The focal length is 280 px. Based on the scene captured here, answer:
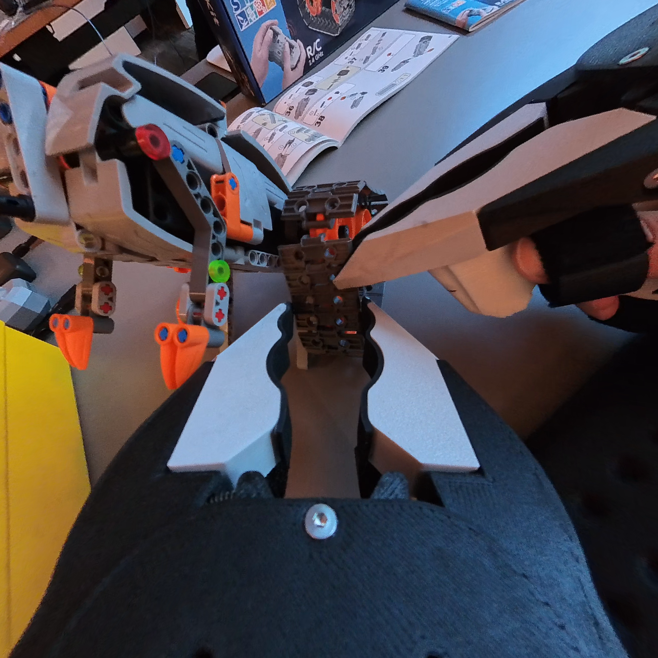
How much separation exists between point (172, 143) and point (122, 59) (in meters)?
0.023

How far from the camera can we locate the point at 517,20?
0.280 m

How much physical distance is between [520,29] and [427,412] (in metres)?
0.409

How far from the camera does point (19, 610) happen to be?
0.127 meters

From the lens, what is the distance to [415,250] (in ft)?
0.324

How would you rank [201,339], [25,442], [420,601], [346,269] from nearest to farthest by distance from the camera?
1. [420,601]
2. [201,339]
3. [346,269]
4. [25,442]

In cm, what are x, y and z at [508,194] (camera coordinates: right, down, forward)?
(5.1, -3.9, 7.9)

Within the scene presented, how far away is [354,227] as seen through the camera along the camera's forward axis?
0.137 meters

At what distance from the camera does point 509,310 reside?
0.385 feet

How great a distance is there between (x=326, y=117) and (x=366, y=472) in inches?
13.14

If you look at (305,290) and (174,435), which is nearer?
(174,435)

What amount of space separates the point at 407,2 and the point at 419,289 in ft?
1.355

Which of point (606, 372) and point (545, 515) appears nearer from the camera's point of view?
point (545, 515)

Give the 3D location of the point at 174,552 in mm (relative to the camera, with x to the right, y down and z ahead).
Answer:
(-26, 38, 46)

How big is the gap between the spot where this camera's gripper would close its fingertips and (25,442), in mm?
212

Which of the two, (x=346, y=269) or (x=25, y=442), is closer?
(x=346, y=269)

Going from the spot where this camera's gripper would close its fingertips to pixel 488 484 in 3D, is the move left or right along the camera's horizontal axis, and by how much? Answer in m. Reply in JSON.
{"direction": "right", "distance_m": 0.035}

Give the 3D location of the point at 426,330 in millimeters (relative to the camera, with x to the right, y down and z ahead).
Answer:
(63, 1, 178)

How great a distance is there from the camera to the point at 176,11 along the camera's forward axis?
8.727 ft

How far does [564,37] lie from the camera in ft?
0.827

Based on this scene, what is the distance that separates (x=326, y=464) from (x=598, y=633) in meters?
0.133

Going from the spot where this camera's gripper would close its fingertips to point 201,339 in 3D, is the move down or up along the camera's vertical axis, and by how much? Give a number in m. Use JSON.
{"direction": "down", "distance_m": 0.018}

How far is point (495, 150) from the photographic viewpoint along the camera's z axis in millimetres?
103

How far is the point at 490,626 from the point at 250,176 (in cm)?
14.9

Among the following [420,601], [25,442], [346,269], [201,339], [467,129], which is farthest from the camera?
[467,129]

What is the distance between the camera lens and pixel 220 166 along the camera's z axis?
0.353 feet

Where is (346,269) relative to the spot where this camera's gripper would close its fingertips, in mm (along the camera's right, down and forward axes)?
(8, -12, -32)
